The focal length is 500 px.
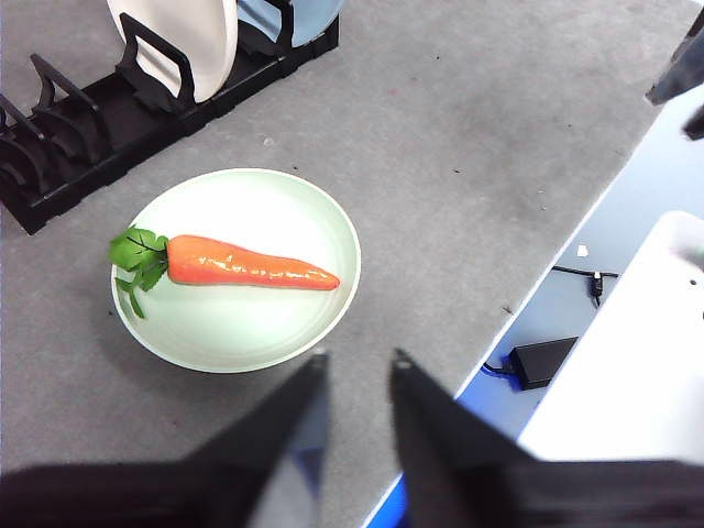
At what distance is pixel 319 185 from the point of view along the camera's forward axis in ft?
1.617

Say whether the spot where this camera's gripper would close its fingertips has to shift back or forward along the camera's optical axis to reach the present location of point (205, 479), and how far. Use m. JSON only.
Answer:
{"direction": "back", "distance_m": 0.078}

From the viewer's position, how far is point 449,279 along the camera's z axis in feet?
1.447

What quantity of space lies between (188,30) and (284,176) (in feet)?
0.594

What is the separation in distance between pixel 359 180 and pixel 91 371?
28.6 centimetres

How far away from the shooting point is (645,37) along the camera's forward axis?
65.2cm

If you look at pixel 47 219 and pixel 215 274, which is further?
pixel 47 219

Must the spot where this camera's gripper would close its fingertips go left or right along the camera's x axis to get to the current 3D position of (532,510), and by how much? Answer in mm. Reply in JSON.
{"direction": "right", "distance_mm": 18}

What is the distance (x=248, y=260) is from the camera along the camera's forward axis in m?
0.419

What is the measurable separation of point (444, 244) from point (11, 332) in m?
0.368

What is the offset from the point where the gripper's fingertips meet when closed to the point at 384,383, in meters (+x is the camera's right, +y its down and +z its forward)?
(0.019, 0.066, 0.256)

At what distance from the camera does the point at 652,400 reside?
37.7 centimetres

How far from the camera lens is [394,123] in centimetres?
54.2

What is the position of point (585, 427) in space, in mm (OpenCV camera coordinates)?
(163, 118, 364)

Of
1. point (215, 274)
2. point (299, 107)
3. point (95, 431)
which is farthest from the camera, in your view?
point (299, 107)

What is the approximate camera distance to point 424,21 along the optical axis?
64.5cm

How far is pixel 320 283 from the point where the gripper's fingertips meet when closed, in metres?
0.289

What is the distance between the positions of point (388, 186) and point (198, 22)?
241mm

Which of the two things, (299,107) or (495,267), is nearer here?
(495,267)

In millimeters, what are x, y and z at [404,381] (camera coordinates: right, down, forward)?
(10, 25, 108)

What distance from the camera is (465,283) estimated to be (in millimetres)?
439

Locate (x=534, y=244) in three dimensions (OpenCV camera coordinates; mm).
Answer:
(161, -19, 464)

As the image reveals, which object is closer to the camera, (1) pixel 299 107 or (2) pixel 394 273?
(2) pixel 394 273

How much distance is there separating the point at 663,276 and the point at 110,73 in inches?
24.05

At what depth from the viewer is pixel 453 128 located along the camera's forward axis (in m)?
0.543

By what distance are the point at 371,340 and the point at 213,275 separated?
0.461 ft

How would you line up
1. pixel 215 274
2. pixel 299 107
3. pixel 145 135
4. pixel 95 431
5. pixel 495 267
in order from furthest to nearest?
pixel 299 107 → pixel 145 135 → pixel 495 267 → pixel 215 274 → pixel 95 431
